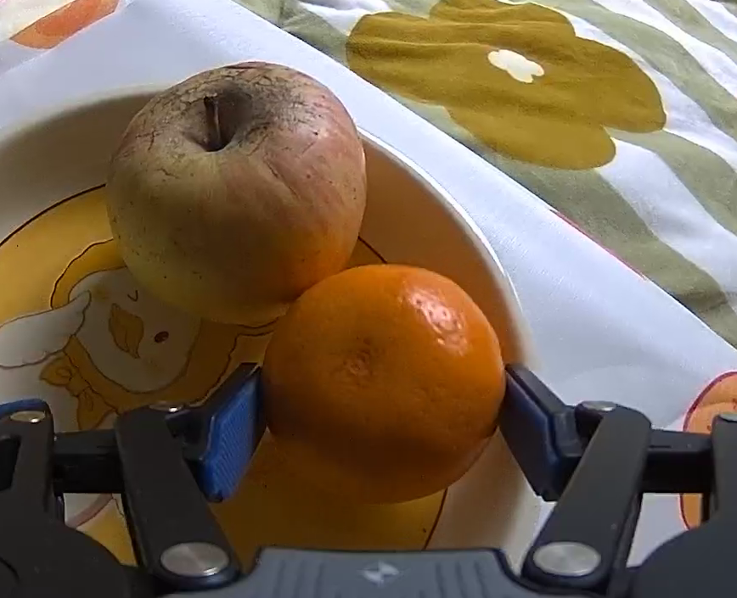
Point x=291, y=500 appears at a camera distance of 0.168 m.
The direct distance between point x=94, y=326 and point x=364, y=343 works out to 0.102 m.
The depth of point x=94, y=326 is 0.182 m.
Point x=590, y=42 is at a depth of 0.577 m.
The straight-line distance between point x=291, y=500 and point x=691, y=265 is 0.423 m.
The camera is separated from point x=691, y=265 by 0.471 m.
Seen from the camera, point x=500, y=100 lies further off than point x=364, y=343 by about 0.393 m.
